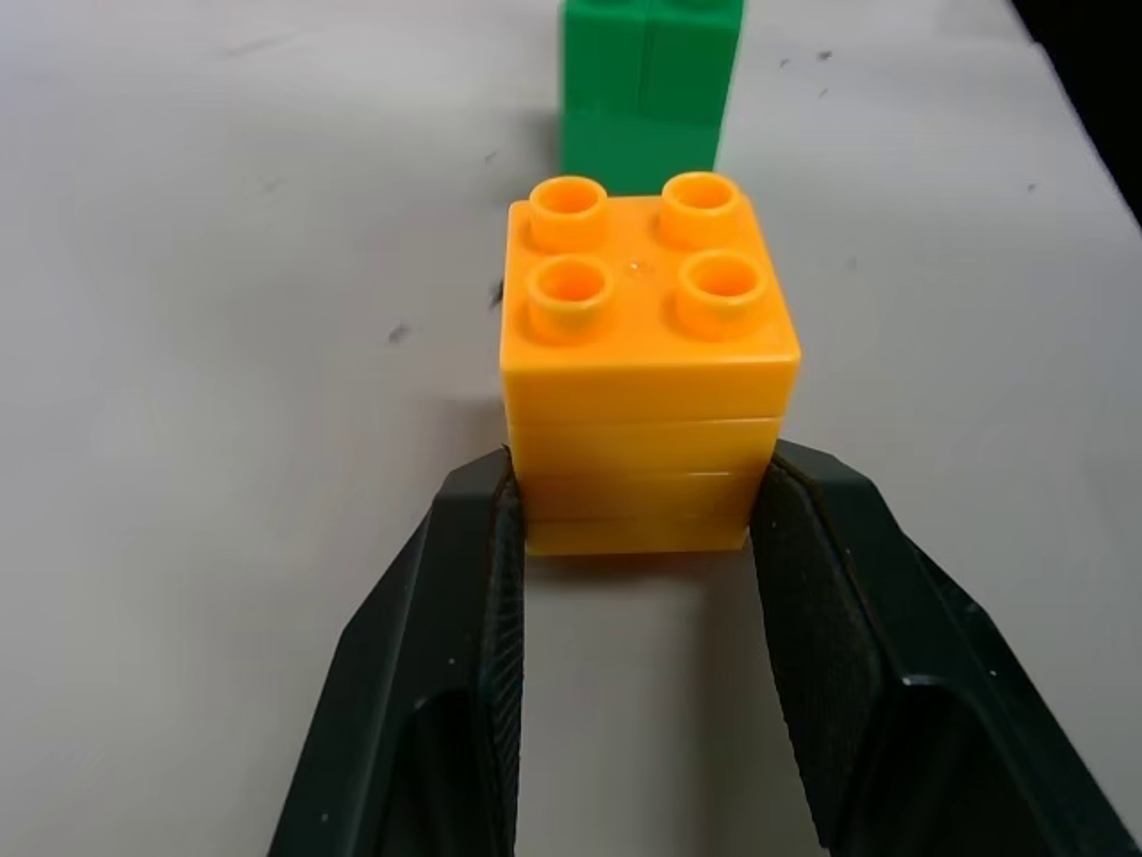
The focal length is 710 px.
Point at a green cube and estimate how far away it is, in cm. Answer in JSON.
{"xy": [646, 74], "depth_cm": 12.0}
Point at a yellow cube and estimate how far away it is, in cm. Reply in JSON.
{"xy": [646, 357], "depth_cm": 7.7}
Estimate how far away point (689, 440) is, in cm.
8.5
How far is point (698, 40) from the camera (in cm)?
11.5
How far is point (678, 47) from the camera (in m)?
0.12
